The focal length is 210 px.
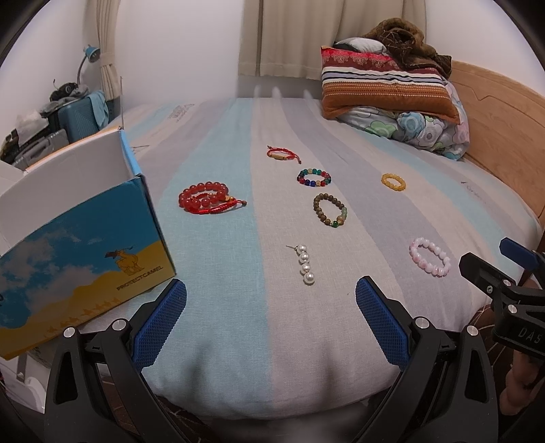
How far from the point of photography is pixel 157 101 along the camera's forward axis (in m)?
1.04

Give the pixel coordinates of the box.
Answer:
[85,245]

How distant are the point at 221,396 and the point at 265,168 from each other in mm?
374

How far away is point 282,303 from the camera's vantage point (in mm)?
189

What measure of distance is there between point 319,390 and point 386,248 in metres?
0.20

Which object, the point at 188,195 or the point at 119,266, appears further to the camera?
the point at 188,195

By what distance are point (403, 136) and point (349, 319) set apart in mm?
951

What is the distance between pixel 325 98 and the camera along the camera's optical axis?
836 mm

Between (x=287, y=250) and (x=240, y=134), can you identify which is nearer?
(x=287, y=250)

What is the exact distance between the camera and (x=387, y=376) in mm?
129

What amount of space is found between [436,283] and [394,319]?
0.714 feet

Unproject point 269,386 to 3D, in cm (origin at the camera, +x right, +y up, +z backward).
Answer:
(-0.1, -13.1, -13.1)

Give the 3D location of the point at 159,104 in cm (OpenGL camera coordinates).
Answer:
(-68.8, 73.6, -100.7)

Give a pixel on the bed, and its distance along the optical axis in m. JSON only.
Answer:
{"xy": [218, 238], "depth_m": 0.249}

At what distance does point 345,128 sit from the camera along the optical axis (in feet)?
2.63

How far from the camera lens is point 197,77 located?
996 millimetres

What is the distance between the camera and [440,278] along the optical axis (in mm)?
207

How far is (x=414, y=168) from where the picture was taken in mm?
494

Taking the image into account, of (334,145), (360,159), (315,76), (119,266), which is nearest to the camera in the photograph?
(119,266)
